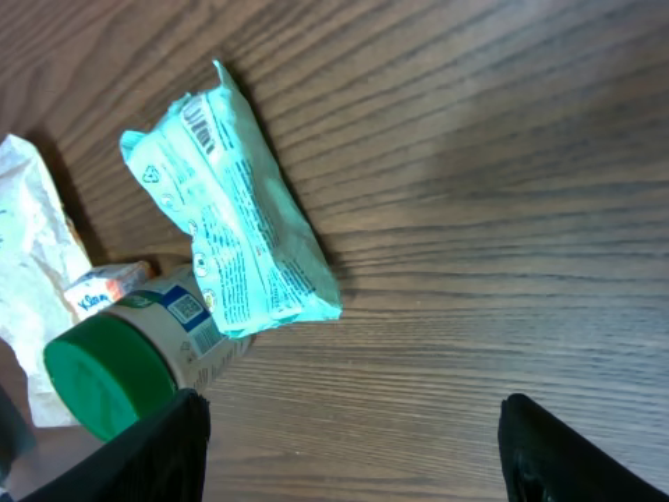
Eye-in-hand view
Please report the distance between the lens and pixel (x=584, y=200). (in inches) Leave out the unit. 6.1
How long would a straight line from pixel (x=223, y=155) to pixel (x=400, y=460) be? (in inches) Leave out the unit. 7.8
If I'm looking through this camera, how far away is pixel (x=223, y=155)? (in inches) Leave out the unit. 7.7
